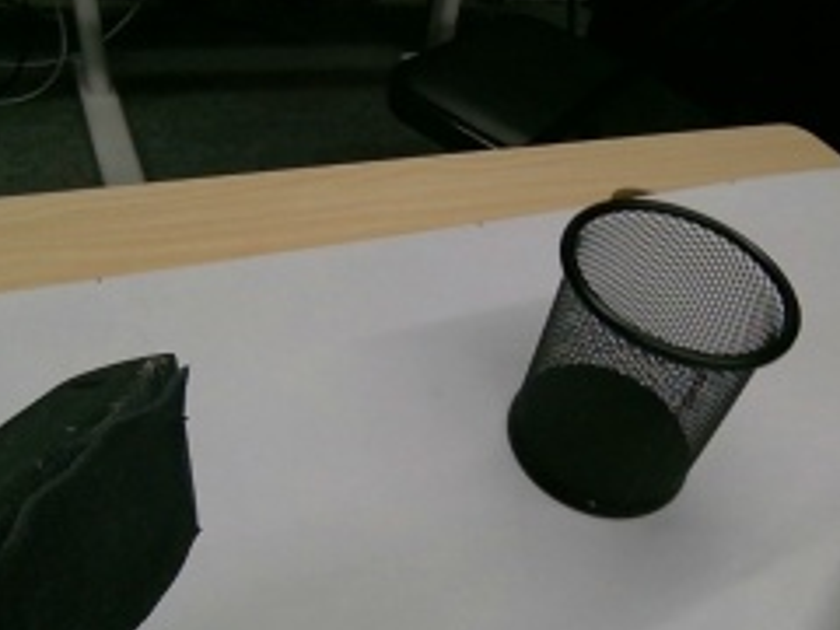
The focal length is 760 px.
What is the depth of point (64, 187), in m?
1.37
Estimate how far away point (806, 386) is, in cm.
40.4
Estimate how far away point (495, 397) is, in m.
0.35
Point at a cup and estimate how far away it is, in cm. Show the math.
Pixel: (673, 313)
Opposite edges: (533, 477), (724, 226)
Span in the image = sqrt((724 - 533)^2 + (477 - 226)^2) = 315 px
Actual span ≈ 12.7 cm
Distance from the camera = focal length * actual span / span in the image = 760 * 12.7 / 315 = 30.6 cm
